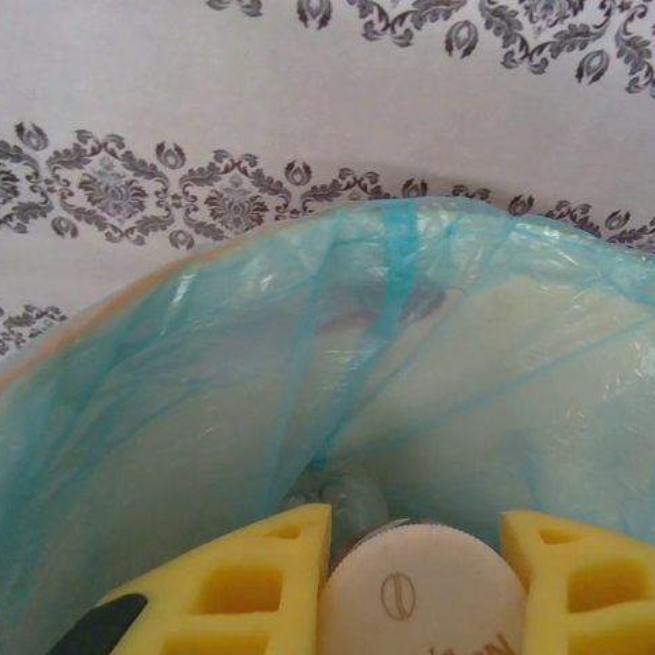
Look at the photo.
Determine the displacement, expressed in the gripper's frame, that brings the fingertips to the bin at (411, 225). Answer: 4 millimetres right; 32 millimetres up; 89 millimetres forward
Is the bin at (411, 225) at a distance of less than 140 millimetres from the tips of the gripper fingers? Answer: Yes
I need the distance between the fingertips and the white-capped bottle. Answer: Approx. 27 millimetres
